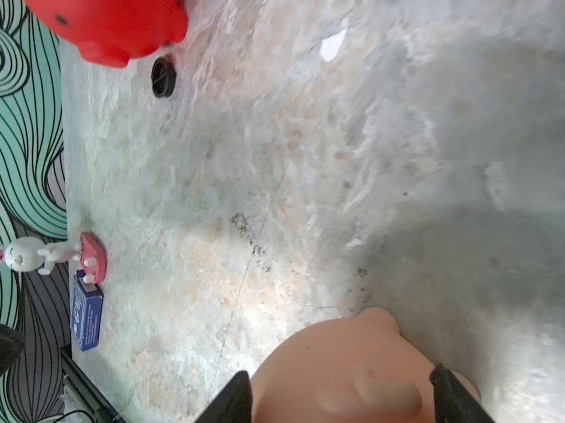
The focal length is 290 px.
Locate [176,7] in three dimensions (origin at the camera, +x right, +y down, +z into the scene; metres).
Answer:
(-0.088, -0.164, 0.277)

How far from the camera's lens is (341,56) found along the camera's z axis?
0.570 feet

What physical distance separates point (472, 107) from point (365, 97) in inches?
2.32

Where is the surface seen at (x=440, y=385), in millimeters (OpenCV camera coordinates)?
(49, 50, 80)

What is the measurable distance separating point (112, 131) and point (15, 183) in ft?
1.00

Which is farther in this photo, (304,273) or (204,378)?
(204,378)

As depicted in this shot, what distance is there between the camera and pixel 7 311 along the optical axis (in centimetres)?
58.3

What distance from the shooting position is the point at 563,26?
0.10 meters

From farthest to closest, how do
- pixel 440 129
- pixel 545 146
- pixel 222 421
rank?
pixel 440 129, pixel 545 146, pixel 222 421

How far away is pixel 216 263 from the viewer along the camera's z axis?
26.3 centimetres

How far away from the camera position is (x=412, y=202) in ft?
0.47

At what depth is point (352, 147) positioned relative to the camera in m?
0.17

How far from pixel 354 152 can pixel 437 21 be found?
0.239 ft

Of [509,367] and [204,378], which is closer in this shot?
[509,367]

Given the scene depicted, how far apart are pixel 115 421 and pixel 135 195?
0.985ft

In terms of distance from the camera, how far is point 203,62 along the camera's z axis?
0.886 feet

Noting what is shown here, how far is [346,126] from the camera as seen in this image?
0.17 m
